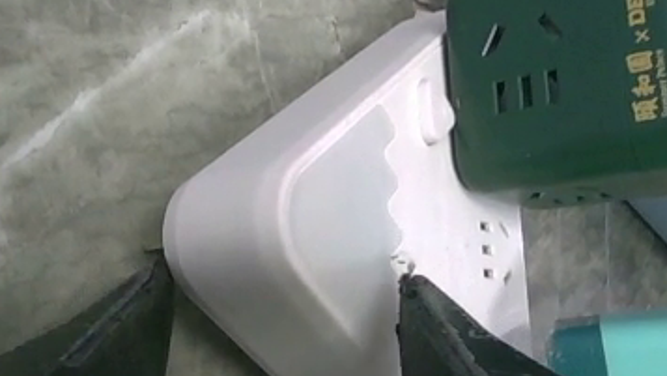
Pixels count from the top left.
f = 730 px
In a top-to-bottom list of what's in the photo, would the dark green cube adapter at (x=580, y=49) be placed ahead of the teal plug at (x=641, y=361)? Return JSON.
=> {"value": "yes"}
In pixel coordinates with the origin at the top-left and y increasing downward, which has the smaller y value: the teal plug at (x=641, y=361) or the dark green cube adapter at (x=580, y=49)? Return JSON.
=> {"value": "the dark green cube adapter"}
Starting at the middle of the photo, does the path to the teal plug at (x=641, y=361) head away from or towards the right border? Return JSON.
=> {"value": "towards"}
